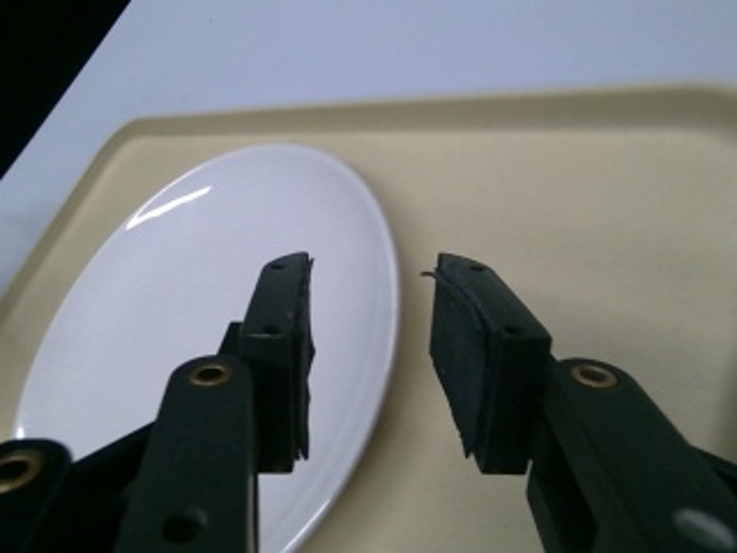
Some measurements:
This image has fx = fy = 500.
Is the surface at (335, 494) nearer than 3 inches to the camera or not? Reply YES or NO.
NO
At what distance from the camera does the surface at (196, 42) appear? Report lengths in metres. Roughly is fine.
About 0.38 metres
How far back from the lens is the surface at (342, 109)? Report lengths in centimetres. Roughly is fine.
About 24 centimetres
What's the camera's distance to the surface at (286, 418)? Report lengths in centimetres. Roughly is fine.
About 8 centimetres
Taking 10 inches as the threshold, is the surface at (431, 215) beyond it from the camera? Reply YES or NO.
NO
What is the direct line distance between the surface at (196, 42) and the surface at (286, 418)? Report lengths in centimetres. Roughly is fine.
About 39 centimetres
